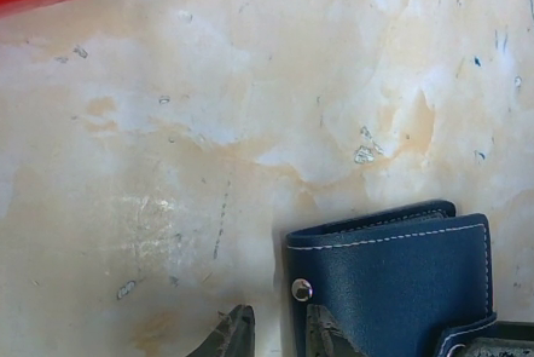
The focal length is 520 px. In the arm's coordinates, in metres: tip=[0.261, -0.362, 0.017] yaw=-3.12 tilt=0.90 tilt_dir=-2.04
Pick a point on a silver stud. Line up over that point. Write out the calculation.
Silver stud: pixel (300, 286)
Spot straight below the gripper: (260, 312)
Offset right in the picture ≈ 0.011 m
Offset up in the picture ≈ 0.009 m
Picture right, in the arm's axes = (cos(yaw), sin(yaw)) = (cos(-3.12), sin(-3.12)) = (-1.000, -0.022)
Picture up, in the arm's axes = (-sin(yaw), cos(yaw)) = (0.022, -1.000)
Move = offset right × picture right + offset up × picture up = 0.011 × (-1.000, -0.022) + 0.009 × (0.022, -1.000) = (-0.011, -0.009) m
Target = tip + move = (0.261, -0.362) + (-0.011, -0.009) = (0.250, -0.371) m
Distance to move = √((-0.011)² + (-0.009)²) = 0.014 m
Lined up before moving (within 0.02 m)? 0.014 < 0.02, so yes
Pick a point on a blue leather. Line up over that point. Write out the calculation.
Blue leather: pixel (393, 265)
Spot straight below the gripper: (260, 312)
Offset right in the picture ≈ 0.041 m
Offset up in the picture ≈ 0.013 m
Picture right, in the arm's axes = (cos(yaw), sin(yaw)) = (cos(-3.12), sin(-3.12)) = (-1.000, -0.022)
Picture up, in the arm's axes = (-sin(yaw), cos(yaw)) = (0.022, -1.000)
Move = offset right × picture right + offset up × picture up = 0.041 × (-1.000, -0.022) + 0.013 × (0.022, -1.000) = (-0.041, -0.014) m
Target = tip + move = (0.261, -0.362) + (-0.041, -0.014) = (0.220, -0.376) m
Distance to move = √((-0.041)² + (-0.014)²) = 0.043 m
Lined up before moving (within 0.02 m)? 0.043 ≥ 0.02, so no
